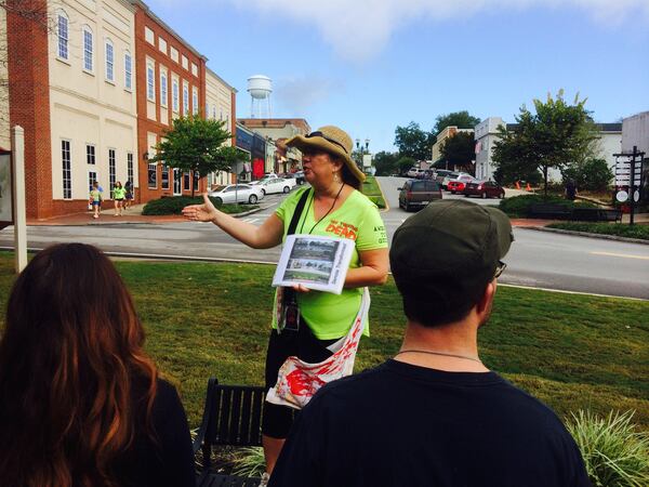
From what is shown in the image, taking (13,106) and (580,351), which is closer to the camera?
(580,351)

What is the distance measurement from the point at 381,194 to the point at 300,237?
4584cm

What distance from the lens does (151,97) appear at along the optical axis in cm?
3869

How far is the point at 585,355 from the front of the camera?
6.44 metres

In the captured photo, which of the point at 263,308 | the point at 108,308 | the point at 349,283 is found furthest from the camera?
the point at 263,308

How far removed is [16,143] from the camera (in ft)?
27.9

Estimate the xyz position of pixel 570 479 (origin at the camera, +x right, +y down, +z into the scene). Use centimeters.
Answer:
(52, 50, 128)

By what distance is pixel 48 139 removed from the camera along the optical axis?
2581 cm

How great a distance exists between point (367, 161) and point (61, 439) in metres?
75.1

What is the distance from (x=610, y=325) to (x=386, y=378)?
7.31 metres

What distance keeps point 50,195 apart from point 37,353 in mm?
26538

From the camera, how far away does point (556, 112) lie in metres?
33.5

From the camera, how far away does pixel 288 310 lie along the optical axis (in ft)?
10.0

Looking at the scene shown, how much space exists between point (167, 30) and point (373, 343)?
1558 inches

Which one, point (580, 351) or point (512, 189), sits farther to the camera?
point (512, 189)

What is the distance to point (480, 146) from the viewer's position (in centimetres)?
7925

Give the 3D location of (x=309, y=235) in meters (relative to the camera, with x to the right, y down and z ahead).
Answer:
(-0.07, -0.04, 3.05)

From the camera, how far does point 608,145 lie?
6438 cm

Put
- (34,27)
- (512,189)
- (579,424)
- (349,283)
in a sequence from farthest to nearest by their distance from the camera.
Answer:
(512,189)
(34,27)
(579,424)
(349,283)

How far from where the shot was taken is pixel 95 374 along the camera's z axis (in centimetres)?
164

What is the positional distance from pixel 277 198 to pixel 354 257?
1755 inches

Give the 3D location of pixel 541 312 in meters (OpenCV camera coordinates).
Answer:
(2.97, 0.94, 8.30)

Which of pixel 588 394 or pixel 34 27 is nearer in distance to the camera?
pixel 588 394
